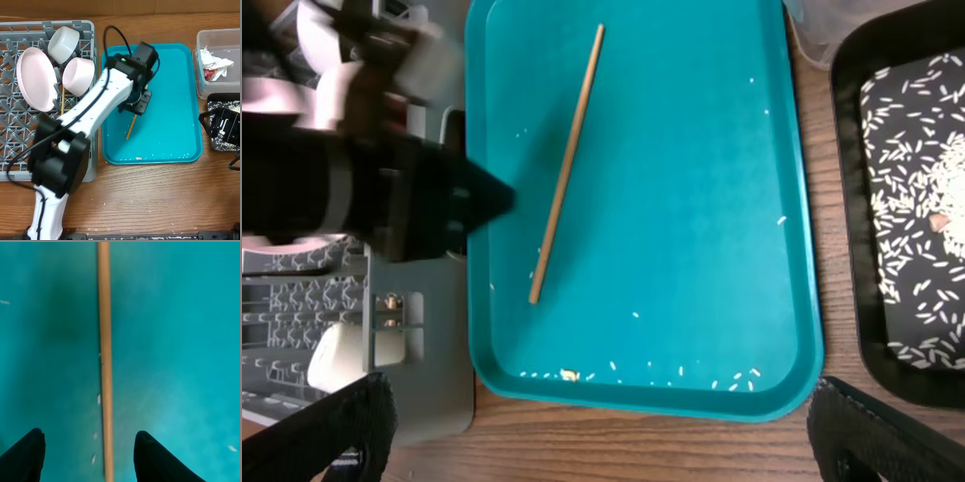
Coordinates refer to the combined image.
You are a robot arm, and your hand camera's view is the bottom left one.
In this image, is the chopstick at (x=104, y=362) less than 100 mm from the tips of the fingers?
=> Yes
